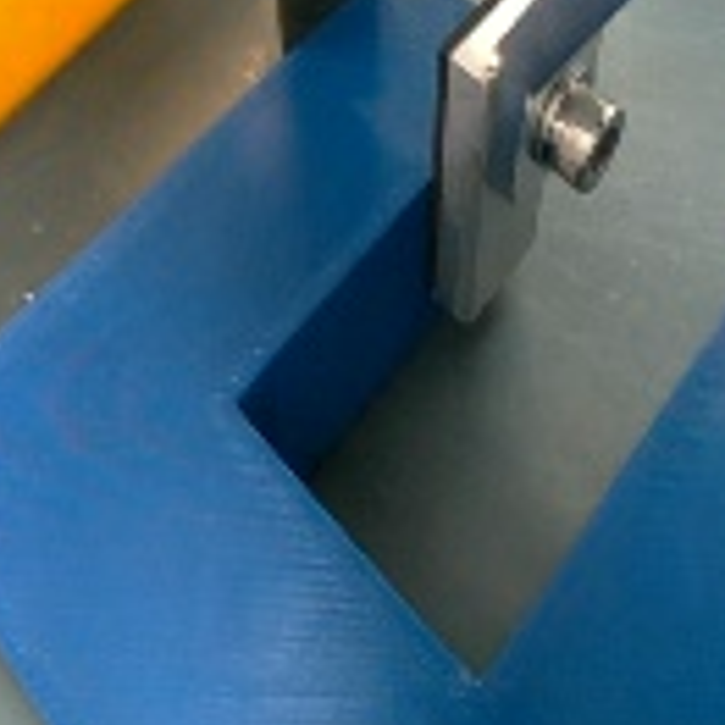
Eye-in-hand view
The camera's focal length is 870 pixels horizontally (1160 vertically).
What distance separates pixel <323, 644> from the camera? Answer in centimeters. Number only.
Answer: 10.7
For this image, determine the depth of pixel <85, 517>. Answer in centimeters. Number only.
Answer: 11.5
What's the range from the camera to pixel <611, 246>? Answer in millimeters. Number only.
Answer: 158
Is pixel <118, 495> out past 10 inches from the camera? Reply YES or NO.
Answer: NO.
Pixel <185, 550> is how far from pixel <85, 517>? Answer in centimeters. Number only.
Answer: 1.4
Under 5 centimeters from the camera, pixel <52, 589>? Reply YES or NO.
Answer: NO.
